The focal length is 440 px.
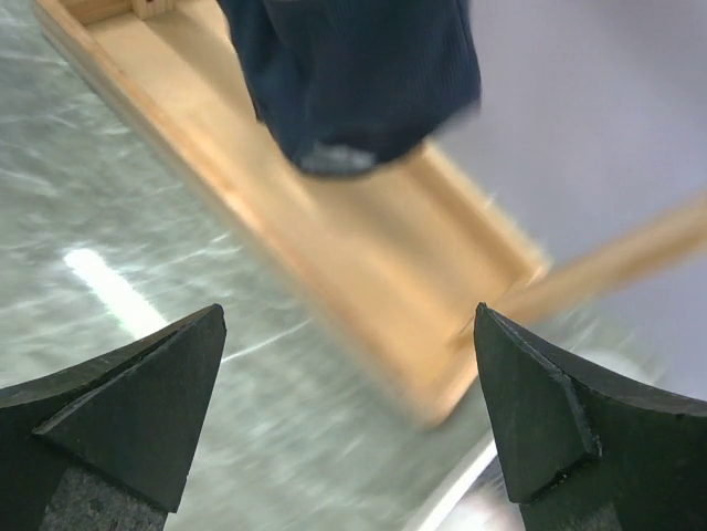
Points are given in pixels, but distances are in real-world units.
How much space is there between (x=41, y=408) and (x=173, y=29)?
560 mm

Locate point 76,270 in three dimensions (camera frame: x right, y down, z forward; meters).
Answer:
(-0.252, 0.007, 0.379)

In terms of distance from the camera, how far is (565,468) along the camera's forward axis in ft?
0.268

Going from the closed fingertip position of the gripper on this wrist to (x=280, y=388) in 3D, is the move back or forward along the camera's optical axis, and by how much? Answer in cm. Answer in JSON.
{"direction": "forward", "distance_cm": 25.2}

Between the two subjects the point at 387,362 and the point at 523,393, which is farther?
the point at 387,362

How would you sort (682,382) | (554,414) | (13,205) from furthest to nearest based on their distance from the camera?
(682,382)
(13,205)
(554,414)

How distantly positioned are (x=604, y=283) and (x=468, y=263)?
0.713ft

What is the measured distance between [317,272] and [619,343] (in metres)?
0.422

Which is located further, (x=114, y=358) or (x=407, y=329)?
(x=407, y=329)

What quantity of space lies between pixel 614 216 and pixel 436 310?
0.769 feet

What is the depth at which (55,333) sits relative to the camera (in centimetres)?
35.6

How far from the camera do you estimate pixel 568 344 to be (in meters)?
0.540

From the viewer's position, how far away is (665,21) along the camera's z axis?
370 mm

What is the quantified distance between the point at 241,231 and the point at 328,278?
0.102 m

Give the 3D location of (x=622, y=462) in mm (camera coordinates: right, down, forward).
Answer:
(38, 29, 63)

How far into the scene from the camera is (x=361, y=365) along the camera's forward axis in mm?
436

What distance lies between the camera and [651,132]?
425mm

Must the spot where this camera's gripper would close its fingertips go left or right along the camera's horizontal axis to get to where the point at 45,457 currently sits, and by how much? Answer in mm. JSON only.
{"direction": "left", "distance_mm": 44}

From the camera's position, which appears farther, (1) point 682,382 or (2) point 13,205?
(1) point 682,382

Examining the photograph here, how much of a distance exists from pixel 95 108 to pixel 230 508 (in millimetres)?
405

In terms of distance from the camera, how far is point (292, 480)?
14.77 inches

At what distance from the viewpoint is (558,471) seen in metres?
0.084

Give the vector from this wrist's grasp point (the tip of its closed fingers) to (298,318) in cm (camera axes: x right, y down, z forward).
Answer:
(-5.8, 3.6, 28.4)

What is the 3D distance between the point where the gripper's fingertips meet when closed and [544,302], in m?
0.269

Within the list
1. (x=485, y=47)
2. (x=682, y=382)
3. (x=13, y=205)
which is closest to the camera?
(x=13, y=205)

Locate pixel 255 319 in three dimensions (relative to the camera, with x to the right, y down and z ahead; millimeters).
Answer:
(-102, 54, 418)

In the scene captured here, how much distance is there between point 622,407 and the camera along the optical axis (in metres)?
0.066
